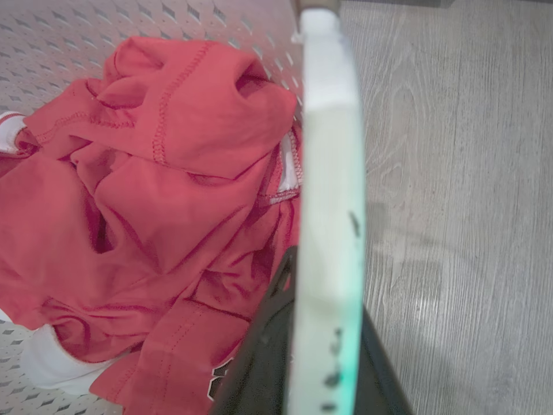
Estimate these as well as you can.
closer to camera: point (25,105) or point (391,331)?
point (25,105)
Does the camera see point (372,266) at a greater distance than point (132,32)? Reply YES or NO.
YES
Of point (26,324) and point (269,155), is the latter farther from the camera? Reply YES or NO.
NO
depth from camera for point (281,227)
(in cm)
17.3 centimeters
Could you tell me how far apart point (281,227) and point (25,105) really are (cm)?
19.9 centimeters
